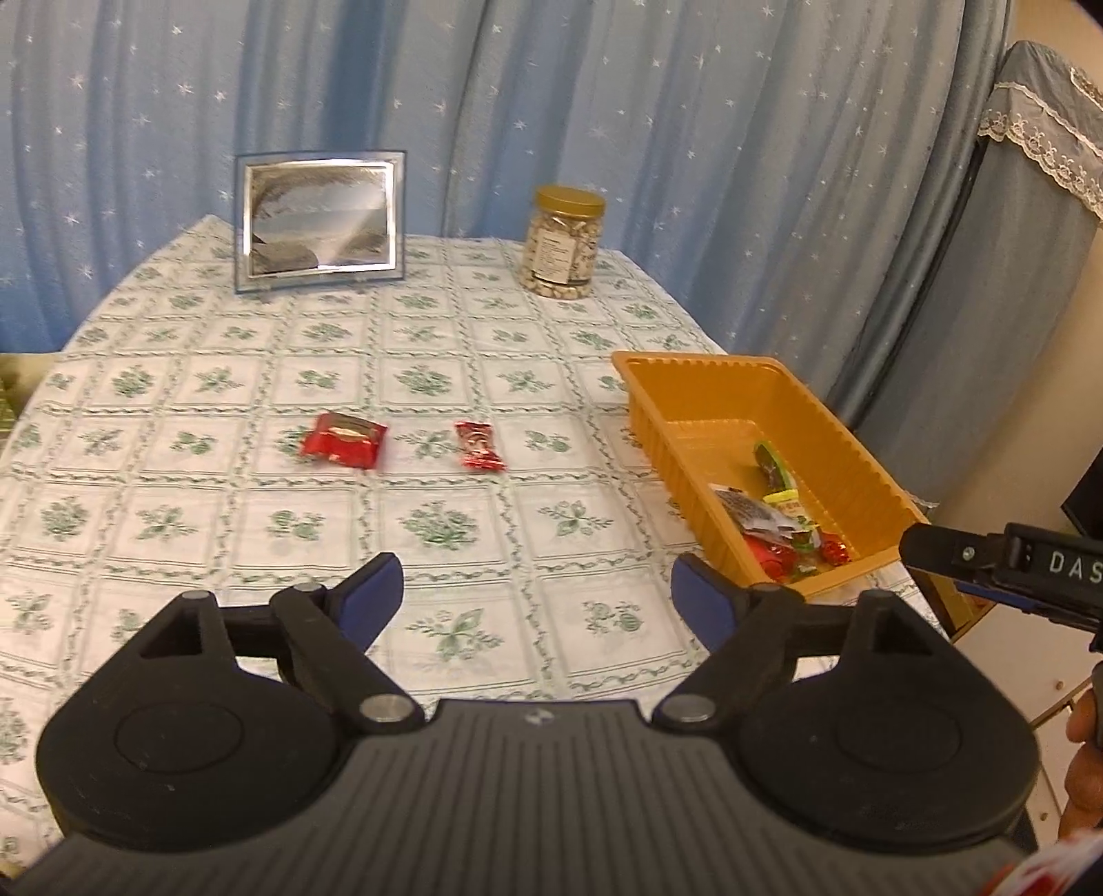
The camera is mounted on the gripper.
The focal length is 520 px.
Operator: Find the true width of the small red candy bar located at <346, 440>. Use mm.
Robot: Approximately 37 millimeters.
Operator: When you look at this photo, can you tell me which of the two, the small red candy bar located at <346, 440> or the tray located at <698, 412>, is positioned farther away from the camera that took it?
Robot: The tray.
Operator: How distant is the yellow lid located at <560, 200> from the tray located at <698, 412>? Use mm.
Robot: Approximately 330 millimeters.
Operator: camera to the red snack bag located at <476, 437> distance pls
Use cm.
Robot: Approximately 41.2 centimeters.
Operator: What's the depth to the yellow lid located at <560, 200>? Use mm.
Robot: Approximately 618 millimeters.
